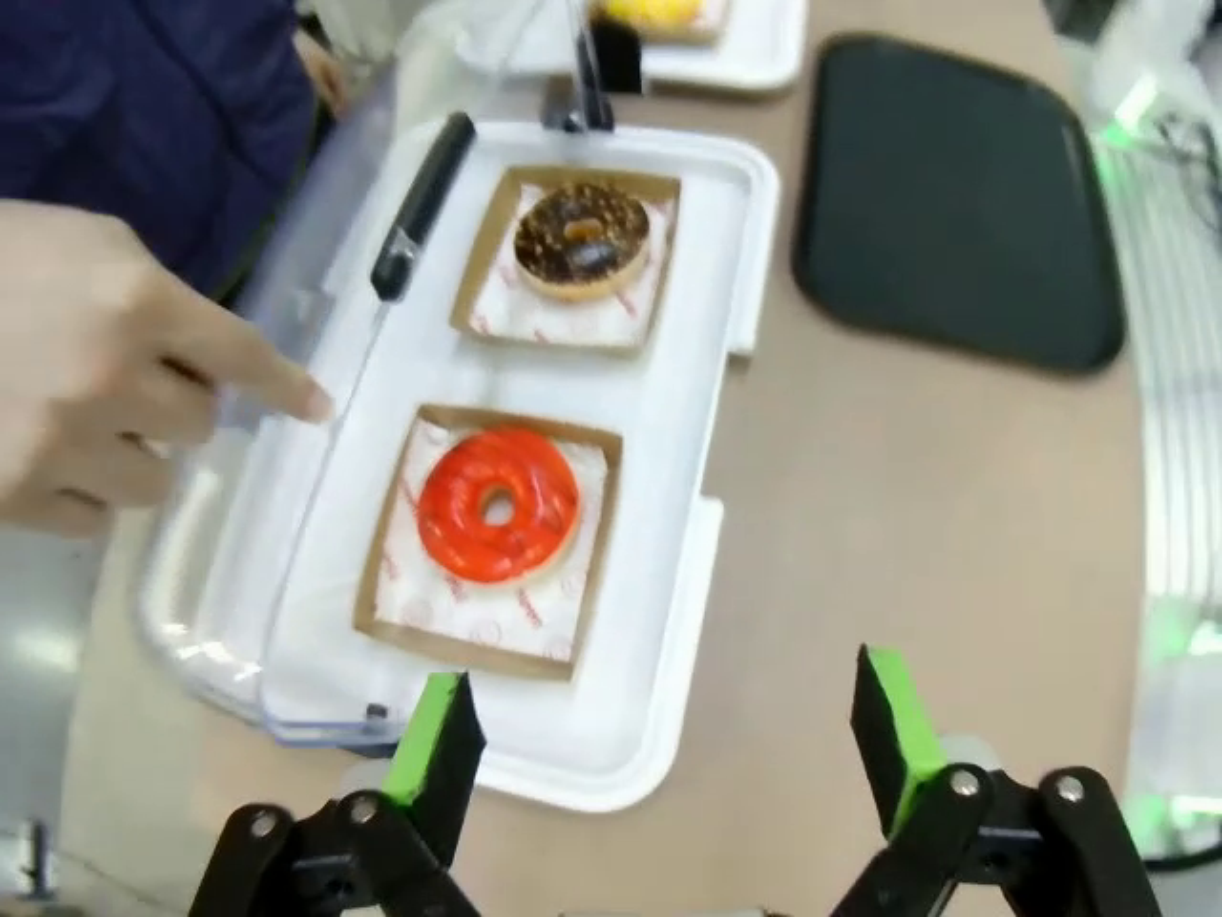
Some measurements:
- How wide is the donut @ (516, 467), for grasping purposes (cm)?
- Roughly 9.3 centimetres.
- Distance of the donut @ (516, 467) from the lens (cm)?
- Roughly 37.9 centimetres.
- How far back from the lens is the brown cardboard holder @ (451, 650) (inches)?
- Roughly 14.7 inches.
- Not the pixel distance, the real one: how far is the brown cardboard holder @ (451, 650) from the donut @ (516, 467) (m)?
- Roughly 0.110 metres.
